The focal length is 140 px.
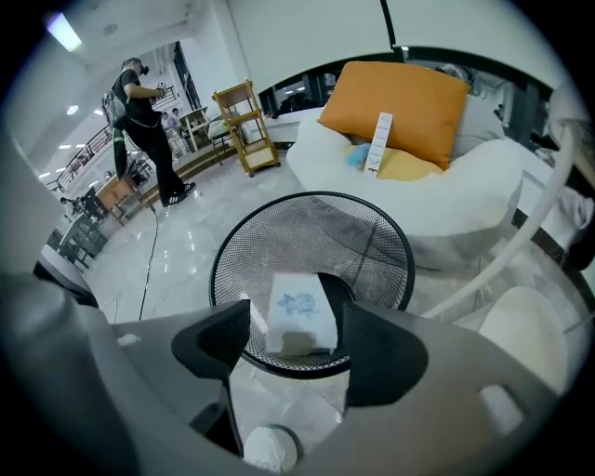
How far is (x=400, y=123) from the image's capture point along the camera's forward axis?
0.312 m

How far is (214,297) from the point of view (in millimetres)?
142

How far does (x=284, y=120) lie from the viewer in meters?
1.182

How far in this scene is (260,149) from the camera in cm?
98.6

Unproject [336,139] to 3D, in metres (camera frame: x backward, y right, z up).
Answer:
(-0.481, 0.159, 0.368)

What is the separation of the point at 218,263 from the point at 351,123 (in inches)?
23.65

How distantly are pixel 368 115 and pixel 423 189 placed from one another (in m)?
0.312

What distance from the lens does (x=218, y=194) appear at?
1002mm

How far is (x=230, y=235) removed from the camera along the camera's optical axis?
19.7 centimetres

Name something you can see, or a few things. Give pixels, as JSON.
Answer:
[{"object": "orange cushion", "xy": [395, 98]}]

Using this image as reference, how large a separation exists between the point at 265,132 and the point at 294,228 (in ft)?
3.357

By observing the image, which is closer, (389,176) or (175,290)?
(389,176)

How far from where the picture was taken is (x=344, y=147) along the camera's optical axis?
18.97 inches

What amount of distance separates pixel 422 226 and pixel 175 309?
814 mm

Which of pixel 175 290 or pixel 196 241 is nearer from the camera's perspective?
pixel 175 290

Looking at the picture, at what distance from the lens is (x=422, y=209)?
10.51 inches

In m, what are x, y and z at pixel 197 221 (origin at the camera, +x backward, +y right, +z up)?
(-0.794, -0.624, 0.078)

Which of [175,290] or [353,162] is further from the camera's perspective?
[175,290]
